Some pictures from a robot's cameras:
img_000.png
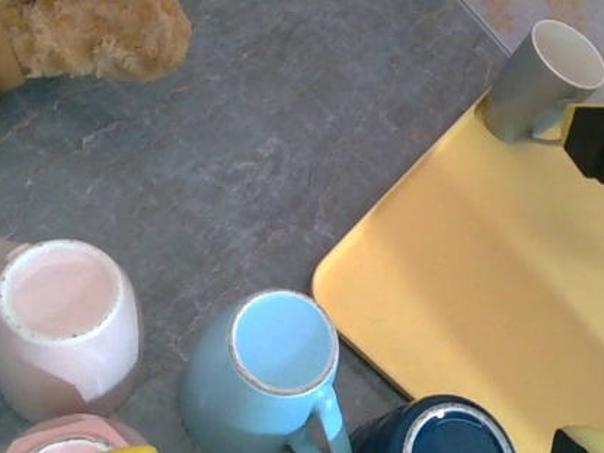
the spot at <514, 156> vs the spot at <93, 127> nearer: spot at <93, 127>
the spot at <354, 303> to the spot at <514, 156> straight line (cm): 26
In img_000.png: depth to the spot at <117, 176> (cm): 43
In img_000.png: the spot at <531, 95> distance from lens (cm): 51
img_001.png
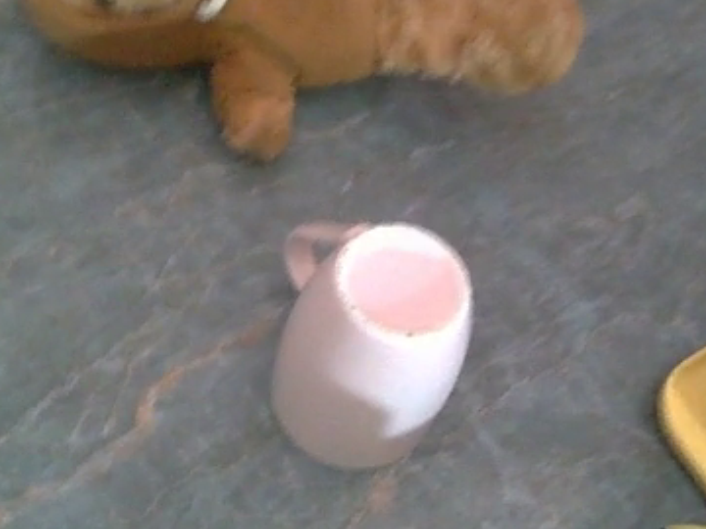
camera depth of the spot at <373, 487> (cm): 35
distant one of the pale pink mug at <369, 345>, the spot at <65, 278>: spot at <65, 278>
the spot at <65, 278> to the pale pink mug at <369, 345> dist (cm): 18
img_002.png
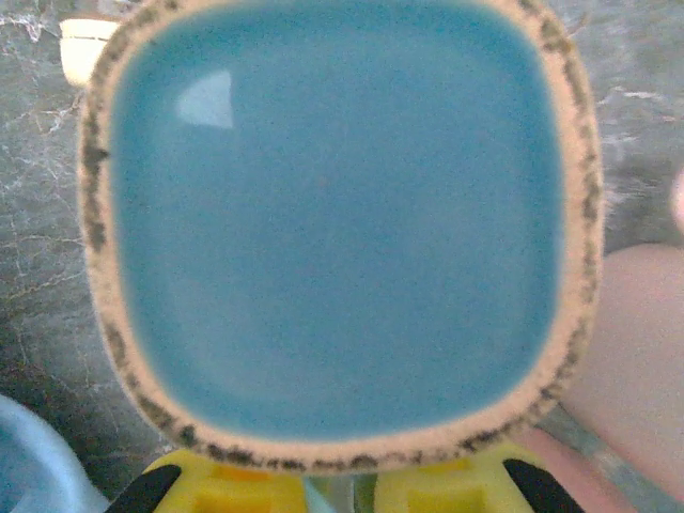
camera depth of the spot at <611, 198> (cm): 16
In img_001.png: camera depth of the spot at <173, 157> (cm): 43
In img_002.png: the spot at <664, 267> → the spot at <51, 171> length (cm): 22
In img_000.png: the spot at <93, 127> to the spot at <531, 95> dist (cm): 38
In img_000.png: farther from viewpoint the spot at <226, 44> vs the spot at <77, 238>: spot at <226, 44>
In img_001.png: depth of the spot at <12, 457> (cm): 33
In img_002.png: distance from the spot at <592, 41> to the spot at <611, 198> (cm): 6
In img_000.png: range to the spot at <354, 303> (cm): 43
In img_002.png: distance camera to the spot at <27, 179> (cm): 16
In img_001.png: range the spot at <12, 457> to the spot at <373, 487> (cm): 16
